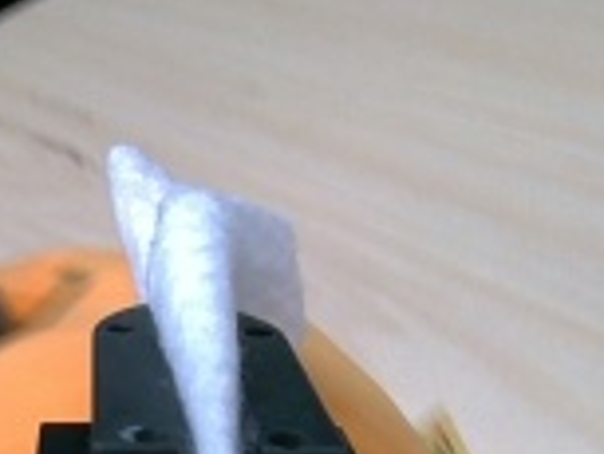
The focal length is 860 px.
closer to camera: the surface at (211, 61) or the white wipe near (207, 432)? The white wipe near (207, 432).
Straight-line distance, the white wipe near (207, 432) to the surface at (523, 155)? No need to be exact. Roughly 27 centimetres.
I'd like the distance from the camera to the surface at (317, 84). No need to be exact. Roughly 40 centimetres.
